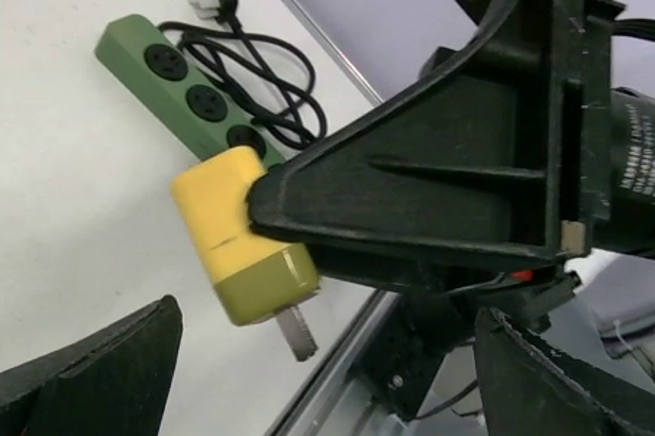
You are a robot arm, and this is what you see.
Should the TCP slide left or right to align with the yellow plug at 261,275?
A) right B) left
B)
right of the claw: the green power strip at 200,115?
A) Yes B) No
B)
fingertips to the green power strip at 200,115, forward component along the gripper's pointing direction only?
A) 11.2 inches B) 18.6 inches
A)
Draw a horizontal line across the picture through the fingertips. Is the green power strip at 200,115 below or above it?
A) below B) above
B)
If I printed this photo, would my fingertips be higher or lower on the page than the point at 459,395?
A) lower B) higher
B)
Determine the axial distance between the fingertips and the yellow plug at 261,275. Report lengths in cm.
0.6 centimetres
